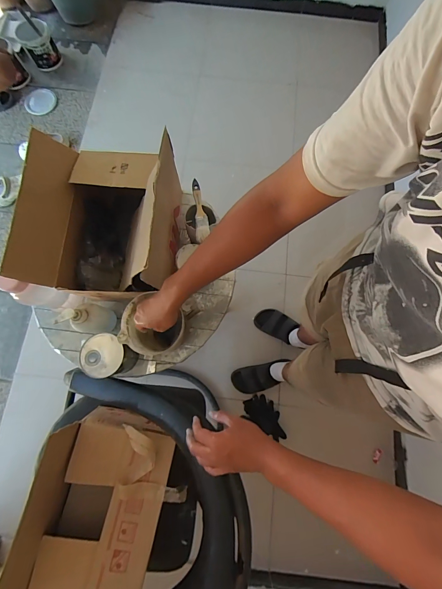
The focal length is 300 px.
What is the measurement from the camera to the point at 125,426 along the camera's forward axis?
2.735 ft

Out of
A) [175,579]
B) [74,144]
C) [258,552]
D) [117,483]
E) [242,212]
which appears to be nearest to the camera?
[242,212]

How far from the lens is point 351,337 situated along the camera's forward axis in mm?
559

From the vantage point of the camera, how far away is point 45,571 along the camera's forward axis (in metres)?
0.763

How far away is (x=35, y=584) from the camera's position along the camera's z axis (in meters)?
0.755

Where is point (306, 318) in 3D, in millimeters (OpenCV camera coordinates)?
(271, 68, 954)

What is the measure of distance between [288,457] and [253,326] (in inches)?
40.28

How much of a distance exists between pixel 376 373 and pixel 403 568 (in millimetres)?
223

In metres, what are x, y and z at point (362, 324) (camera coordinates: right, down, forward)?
(0.222, 0.044, 0.476)

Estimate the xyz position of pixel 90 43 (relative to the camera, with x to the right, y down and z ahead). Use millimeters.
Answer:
(-863, -1669, 1831)

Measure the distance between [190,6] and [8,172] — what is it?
162.3cm

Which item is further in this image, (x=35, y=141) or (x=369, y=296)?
(x=35, y=141)

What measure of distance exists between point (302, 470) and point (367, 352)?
200 mm

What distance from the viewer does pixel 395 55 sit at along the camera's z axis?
217 millimetres

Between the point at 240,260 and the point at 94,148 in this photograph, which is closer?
the point at 240,260

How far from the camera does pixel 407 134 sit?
0.232 m

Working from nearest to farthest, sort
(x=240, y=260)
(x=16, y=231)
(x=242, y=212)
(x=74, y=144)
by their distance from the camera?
1. (x=242, y=212)
2. (x=240, y=260)
3. (x=16, y=231)
4. (x=74, y=144)

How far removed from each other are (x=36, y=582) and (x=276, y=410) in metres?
0.936

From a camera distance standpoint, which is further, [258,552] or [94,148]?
[94,148]

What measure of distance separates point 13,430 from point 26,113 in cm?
174.3

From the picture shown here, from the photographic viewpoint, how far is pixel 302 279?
1.542m

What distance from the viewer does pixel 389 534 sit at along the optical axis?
13.87 inches

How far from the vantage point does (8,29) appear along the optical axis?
1.711m
